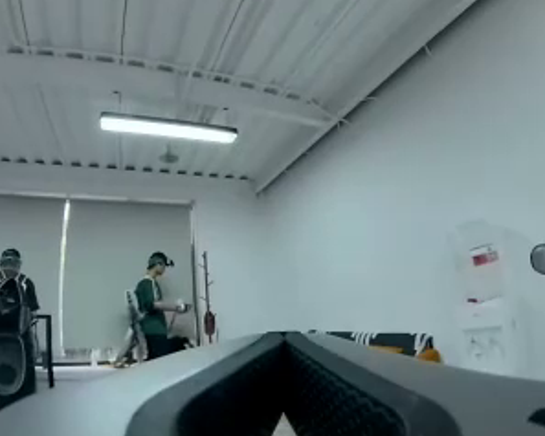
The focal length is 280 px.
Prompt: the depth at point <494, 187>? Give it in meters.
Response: 1.504

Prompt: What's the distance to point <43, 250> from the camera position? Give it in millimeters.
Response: 3132

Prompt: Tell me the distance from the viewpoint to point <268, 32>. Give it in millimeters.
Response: 1847

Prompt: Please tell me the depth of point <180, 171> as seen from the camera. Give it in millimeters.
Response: 3917

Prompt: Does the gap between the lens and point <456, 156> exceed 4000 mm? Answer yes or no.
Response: no

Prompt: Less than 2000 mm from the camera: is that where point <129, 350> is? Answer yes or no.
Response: no

